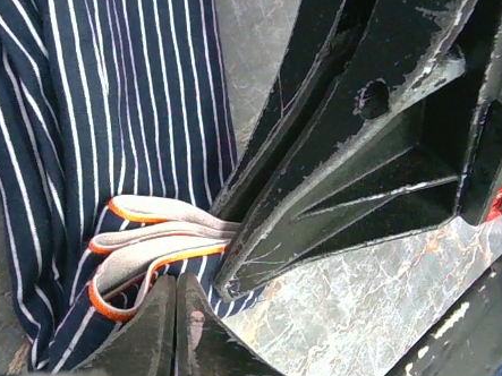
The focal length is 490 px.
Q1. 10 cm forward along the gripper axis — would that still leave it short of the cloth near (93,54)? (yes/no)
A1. No

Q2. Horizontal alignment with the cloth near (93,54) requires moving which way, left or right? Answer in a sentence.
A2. In this image, the cloth near (93,54) sits on the gripper's left.

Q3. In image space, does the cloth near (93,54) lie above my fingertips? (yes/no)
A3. Yes.

